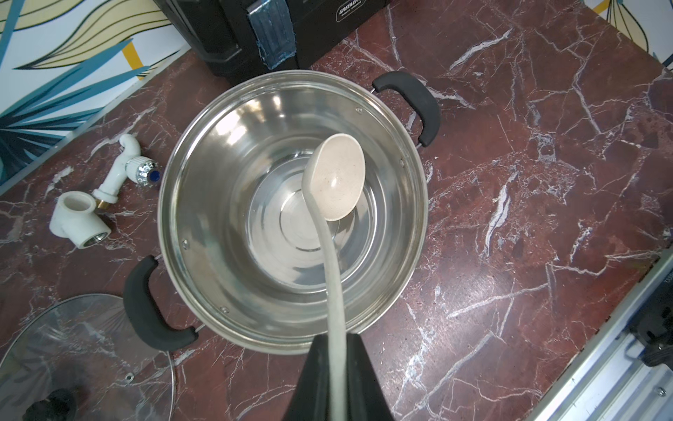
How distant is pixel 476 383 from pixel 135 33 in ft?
2.217

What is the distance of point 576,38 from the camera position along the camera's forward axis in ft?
1.272

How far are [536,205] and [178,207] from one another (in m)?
0.460

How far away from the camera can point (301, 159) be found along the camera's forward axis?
347 millimetres

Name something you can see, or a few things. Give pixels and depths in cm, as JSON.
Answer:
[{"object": "cream spoon", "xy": [337, 179], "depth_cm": 26.2}]

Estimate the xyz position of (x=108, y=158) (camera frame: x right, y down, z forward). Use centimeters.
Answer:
(-35.3, -7.4, 36.5)

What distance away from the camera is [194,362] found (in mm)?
310

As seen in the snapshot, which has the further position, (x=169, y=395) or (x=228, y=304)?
(x=169, y=395)

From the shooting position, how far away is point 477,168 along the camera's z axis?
1.153ft

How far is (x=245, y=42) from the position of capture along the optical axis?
10.24 inches

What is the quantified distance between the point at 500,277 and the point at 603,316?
0.137 meters

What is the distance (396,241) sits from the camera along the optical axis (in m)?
0.261

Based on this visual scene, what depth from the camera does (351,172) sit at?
26.6 centimetres

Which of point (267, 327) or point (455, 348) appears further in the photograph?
point (455, 348)

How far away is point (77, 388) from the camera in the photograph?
0.306 metres

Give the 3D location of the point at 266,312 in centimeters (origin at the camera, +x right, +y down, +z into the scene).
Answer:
(-7.4, 10.2, 25.1)

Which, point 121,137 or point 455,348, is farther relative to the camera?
point 121,137

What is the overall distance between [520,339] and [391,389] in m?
0.180
